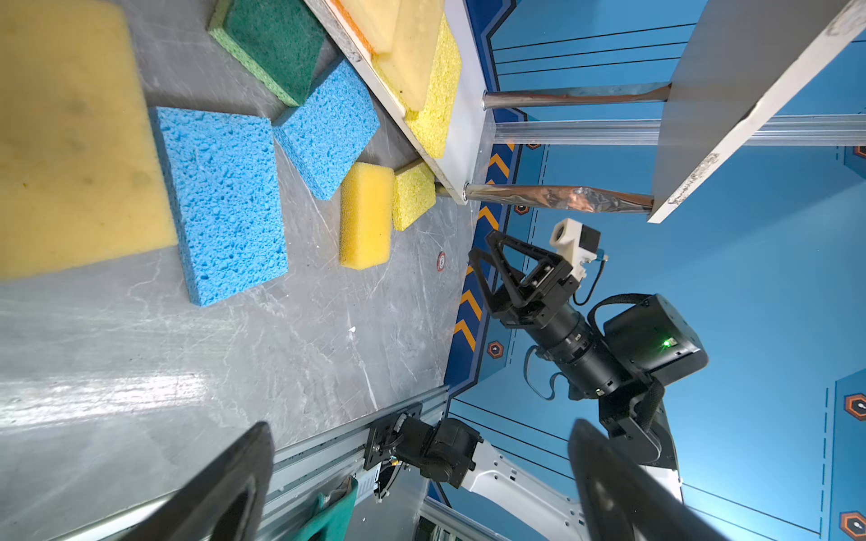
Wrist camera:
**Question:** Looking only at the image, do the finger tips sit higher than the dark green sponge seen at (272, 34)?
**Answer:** no

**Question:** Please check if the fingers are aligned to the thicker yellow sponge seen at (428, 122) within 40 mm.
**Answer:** no

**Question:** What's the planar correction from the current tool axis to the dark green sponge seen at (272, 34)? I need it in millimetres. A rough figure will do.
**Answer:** left by 106 mm, up by 129 mm

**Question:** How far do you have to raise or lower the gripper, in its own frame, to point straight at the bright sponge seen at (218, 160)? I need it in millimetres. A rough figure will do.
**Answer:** up by 55 mm

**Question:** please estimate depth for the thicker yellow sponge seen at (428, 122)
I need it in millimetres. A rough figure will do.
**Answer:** 330 mm

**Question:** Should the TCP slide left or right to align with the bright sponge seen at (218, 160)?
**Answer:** left

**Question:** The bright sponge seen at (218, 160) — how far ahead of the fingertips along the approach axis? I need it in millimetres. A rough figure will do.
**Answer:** 155 mm

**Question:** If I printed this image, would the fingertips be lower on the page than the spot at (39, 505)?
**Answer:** no

